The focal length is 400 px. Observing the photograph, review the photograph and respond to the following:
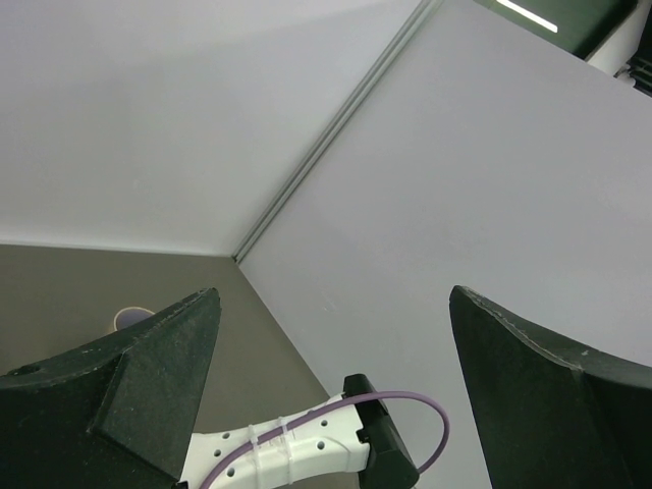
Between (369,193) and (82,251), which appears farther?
(369,193)

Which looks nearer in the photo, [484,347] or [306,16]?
[484,347]

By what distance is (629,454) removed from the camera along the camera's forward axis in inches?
2.38

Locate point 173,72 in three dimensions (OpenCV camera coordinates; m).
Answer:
(-0.292, -0.320, 0.732)

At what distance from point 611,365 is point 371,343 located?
965 mm

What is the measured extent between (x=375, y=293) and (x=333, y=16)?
65.2 centimetres

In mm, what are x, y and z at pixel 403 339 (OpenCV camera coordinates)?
(177, 230, 967)

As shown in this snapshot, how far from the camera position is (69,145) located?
0.704 metres

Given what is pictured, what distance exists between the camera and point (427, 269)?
0.947 meters

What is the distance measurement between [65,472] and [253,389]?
2.727 ft

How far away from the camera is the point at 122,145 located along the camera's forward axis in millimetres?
768

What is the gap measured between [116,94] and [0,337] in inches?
17.12

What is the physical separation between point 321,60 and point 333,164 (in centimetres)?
27.8

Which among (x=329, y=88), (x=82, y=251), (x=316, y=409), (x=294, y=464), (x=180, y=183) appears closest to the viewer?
(x=294, y=464)

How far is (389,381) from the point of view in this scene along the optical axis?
98.0cm

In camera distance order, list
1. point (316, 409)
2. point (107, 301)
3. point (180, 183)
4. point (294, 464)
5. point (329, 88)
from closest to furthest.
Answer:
point (294, 464)
point (316, 409)
point (107, 301)
point (180, 183)
point (329, 88)

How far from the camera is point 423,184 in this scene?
0.966 meters

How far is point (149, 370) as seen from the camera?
3.71 inches

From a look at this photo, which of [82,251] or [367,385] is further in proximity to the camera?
[82,251]

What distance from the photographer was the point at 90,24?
60.0 cm

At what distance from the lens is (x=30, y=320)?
25.27 inches

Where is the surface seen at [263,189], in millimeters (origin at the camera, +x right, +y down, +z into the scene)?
(-192, -156, 1127)

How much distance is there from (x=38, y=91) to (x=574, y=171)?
969mm
